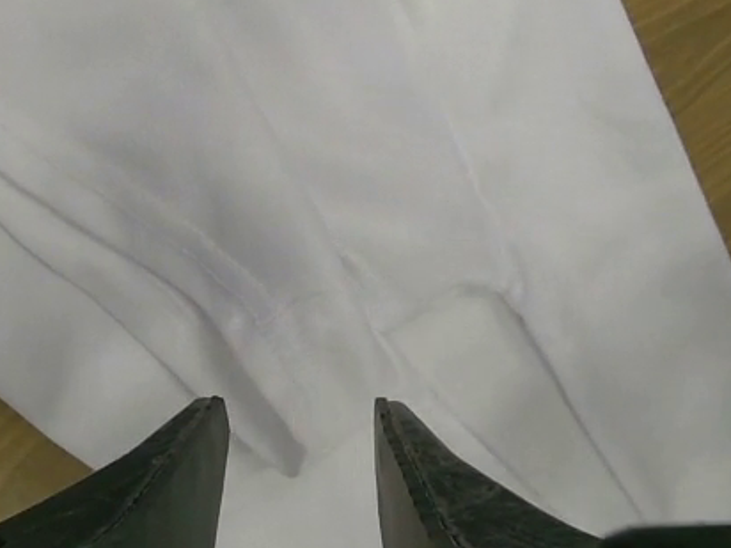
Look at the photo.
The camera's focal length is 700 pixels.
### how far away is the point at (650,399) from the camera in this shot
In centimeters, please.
Somewhere near 30.6cm.

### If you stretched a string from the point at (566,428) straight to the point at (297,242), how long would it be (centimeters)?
About 14.3cm.

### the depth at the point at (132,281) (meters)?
About 0.197m from the camera.

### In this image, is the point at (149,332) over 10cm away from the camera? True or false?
True

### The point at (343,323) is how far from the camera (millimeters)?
Around 230mm.

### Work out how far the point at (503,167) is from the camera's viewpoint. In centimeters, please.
Somewhere near 25.1cm.

